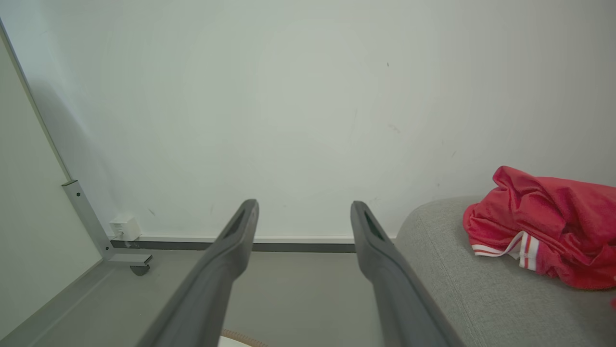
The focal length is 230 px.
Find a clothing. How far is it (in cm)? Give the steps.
Location: (542, 220)
Endpoints: (535, 271), (553, 177)
Apparent size = √((553 − 535)² + (271 − 177)²) = 96 px
Actual size ≈ 10.5 cm
Depth = focal length × actual size / apparent size = 230 × 10.5 / 96 = 25.2 cm
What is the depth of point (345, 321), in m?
0.611
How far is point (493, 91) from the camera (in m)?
0.556
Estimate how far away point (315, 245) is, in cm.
84.2
